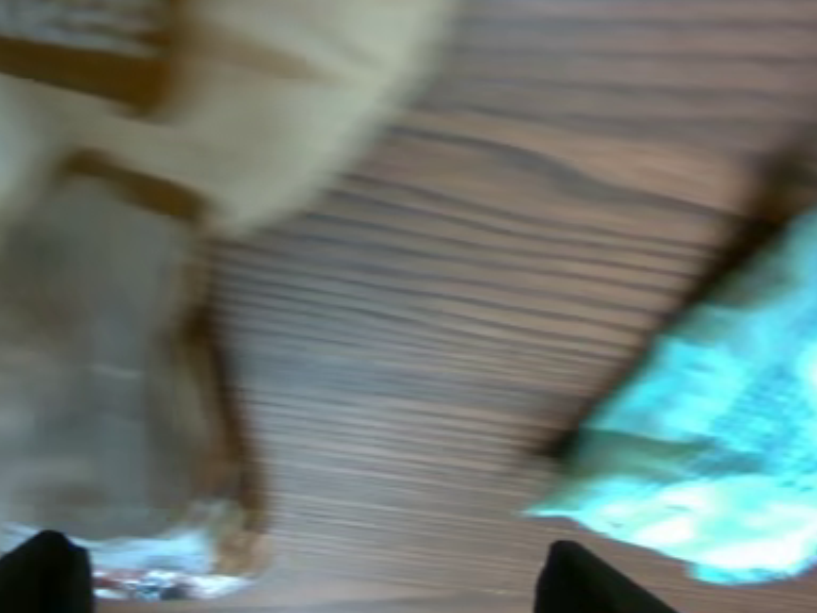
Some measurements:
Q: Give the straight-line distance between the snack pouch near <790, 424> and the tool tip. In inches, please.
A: My estimate: 5.2 inches.
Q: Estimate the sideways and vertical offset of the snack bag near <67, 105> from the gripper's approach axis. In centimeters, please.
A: You'd move 3.8 centimeters to the left and 5.6 centimeters up.
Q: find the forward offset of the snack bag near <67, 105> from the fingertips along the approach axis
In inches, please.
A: I'd say 1.7 inches.
